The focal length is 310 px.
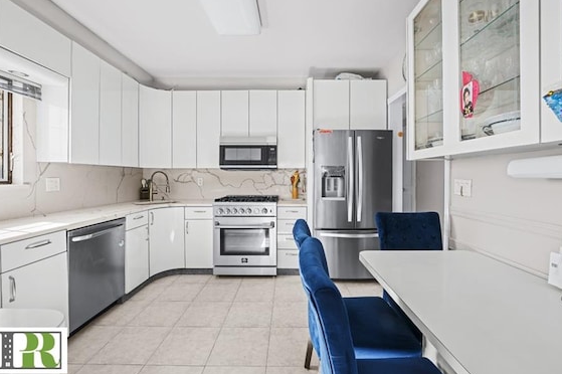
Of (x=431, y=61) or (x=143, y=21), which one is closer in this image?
(x=431, y=61)

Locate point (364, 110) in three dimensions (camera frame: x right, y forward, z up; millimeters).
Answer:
(1033, 3857, 957)

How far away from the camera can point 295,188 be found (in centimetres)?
429

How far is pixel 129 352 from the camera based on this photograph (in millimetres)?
2229

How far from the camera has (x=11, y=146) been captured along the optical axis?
2.43 m

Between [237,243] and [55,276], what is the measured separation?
1.95 meters

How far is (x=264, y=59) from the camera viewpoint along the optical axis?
12.0 feet

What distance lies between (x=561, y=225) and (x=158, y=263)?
142 inches

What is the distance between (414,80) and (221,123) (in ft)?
8.50

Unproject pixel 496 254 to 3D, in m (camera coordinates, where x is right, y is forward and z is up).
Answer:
(1.10, 1.63, -0.35)

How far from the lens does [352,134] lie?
11.7 ft

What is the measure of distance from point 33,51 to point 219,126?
2169mm

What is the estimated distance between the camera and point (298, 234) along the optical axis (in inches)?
54.3

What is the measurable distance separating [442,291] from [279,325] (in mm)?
1730

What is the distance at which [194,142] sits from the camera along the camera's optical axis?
4090 millimetres

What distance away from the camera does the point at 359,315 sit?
1.59 metres

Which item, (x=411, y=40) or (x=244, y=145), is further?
(x=244, y=145)

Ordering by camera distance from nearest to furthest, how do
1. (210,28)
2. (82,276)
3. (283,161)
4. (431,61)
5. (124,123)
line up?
(431,61) → (82,276) → (210,28) → (124,123) → (283,161)

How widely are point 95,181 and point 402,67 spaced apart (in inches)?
138

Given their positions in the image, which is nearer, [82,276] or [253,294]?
[82,276]

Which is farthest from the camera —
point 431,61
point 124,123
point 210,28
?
point 124,123

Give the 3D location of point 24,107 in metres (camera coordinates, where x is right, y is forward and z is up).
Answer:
(-2.08, 2.48, 0.65)

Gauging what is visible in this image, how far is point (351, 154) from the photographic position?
11.7ft
